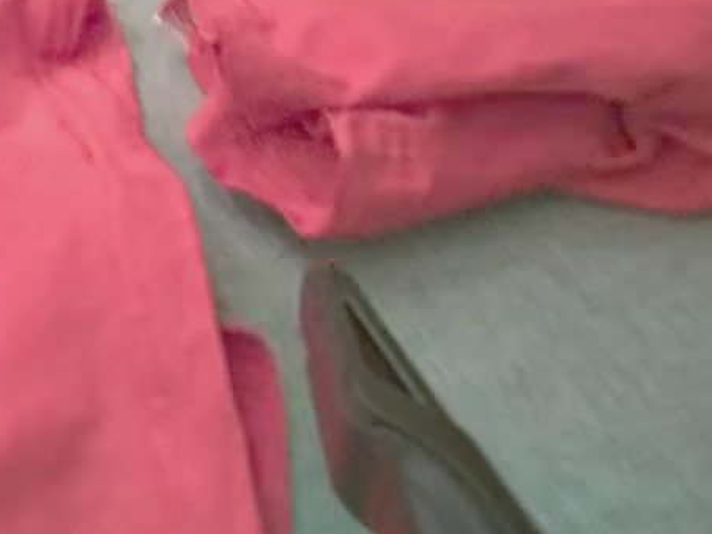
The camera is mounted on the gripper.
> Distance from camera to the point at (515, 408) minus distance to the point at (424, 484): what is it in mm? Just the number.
88
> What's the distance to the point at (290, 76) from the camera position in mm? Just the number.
182
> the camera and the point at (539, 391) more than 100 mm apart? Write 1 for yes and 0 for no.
1
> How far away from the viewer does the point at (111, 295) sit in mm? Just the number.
161
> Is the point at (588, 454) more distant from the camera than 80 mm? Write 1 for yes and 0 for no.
1
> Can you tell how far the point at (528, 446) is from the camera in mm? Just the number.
161
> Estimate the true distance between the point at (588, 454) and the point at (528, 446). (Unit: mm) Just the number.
10
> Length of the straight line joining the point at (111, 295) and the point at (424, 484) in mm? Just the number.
102
